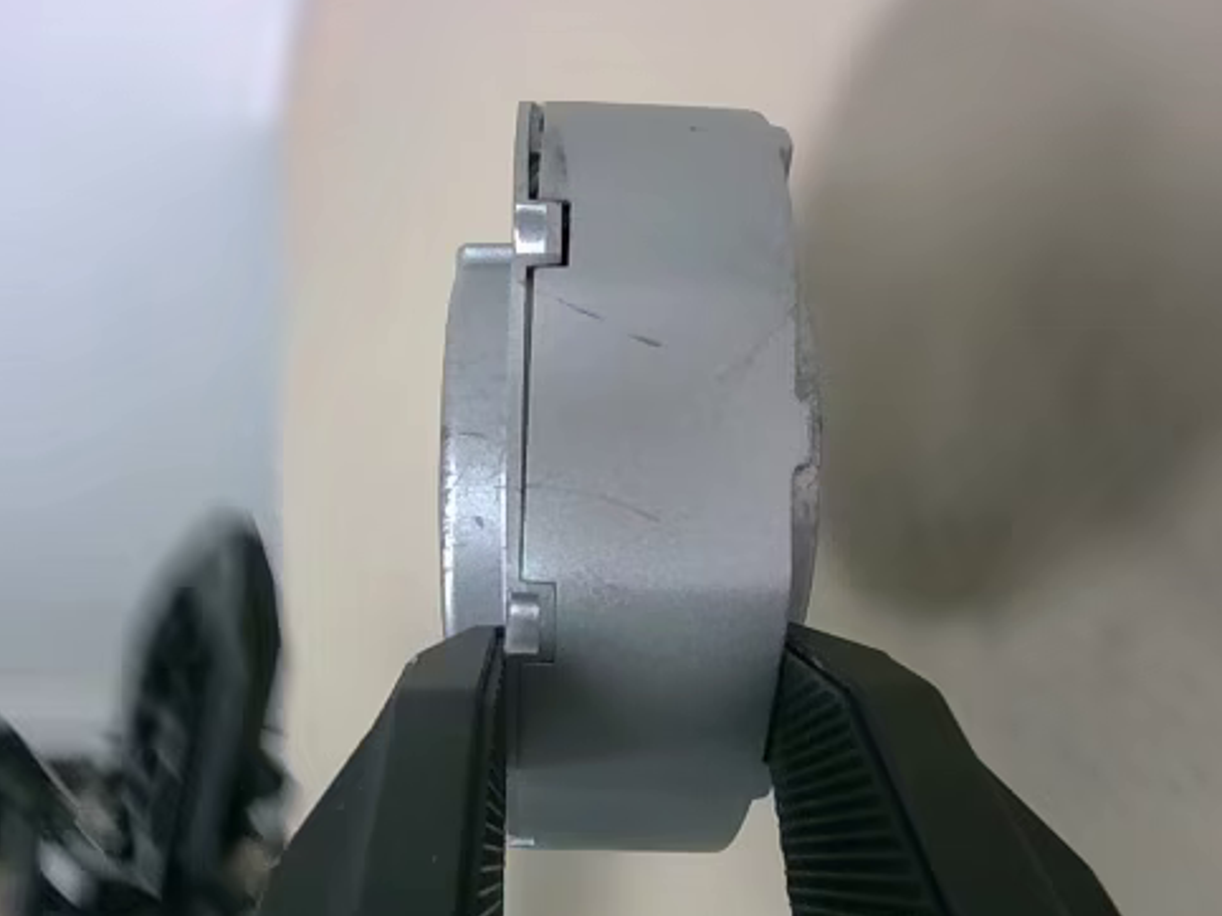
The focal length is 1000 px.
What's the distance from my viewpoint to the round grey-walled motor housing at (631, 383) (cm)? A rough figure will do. roughly 9 cm
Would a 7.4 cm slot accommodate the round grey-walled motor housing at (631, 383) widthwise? yep
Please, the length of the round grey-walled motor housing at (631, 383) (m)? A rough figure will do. roughly 0.08 m
